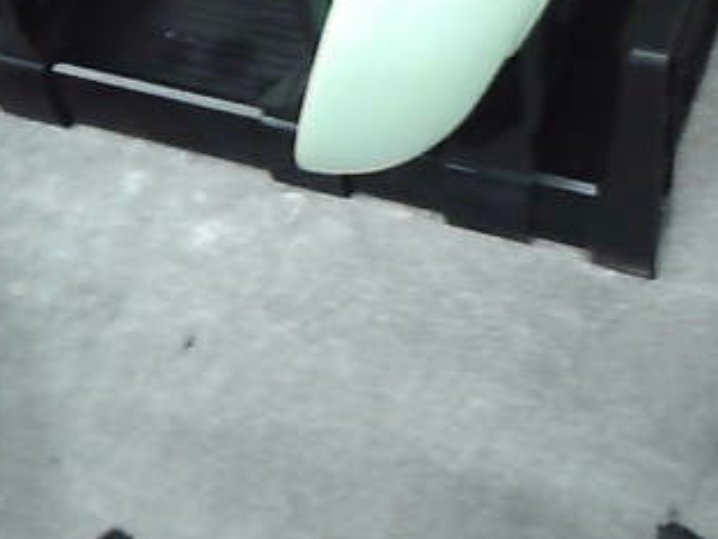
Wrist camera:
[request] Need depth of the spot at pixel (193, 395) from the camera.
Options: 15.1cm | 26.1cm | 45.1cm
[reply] 26.1cm
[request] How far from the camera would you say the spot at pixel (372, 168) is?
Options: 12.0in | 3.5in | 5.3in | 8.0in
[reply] 8.0in
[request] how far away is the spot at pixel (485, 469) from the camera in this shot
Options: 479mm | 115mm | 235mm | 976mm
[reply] 235mm
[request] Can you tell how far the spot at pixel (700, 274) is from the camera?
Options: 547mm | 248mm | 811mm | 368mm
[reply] 248mm
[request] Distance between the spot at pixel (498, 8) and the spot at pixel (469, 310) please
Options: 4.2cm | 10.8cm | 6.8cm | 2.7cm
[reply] 10.8cm
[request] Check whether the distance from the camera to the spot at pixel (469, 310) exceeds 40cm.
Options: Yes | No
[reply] No
